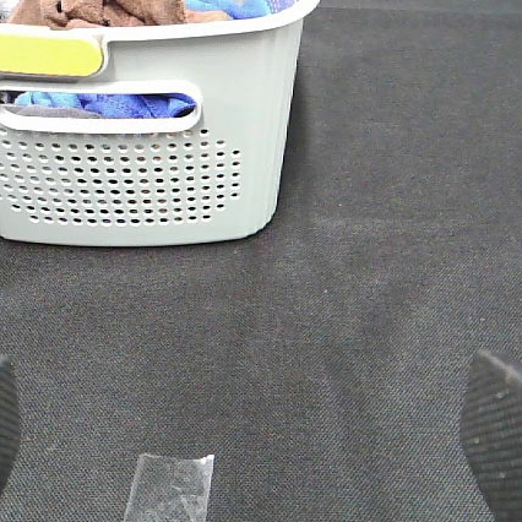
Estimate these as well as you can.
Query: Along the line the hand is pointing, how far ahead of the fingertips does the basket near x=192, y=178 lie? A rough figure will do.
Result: approx. 300 mm
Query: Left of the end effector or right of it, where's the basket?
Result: left
